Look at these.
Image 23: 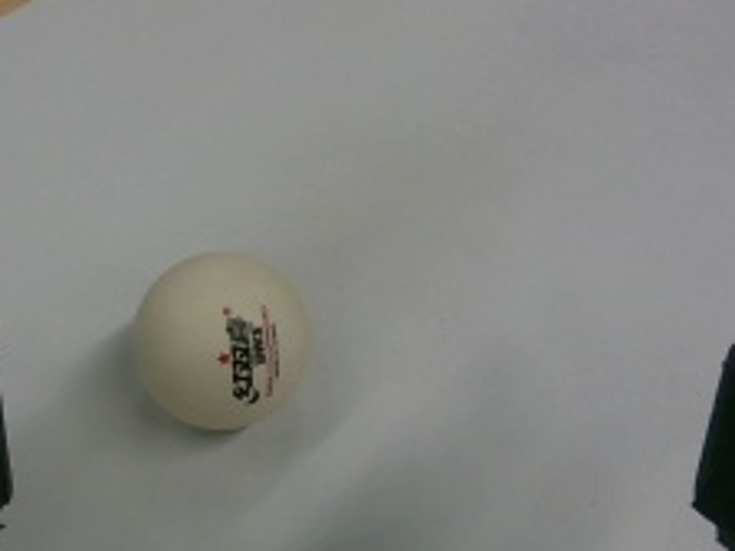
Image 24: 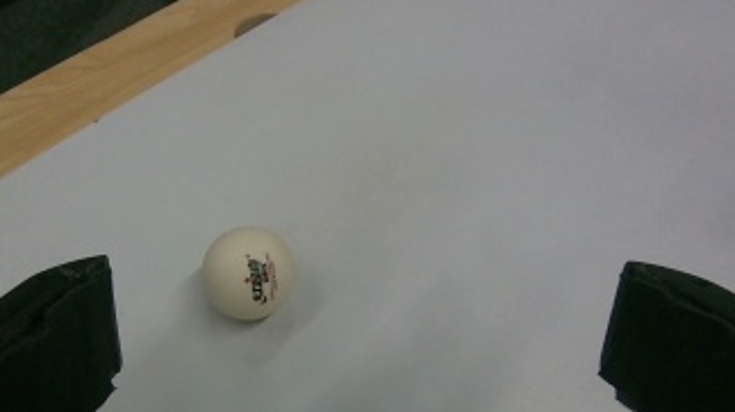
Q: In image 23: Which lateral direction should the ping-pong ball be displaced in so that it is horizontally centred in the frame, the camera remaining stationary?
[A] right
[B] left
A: [A]
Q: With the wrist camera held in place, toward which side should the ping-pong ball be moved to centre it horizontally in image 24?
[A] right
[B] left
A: [A]
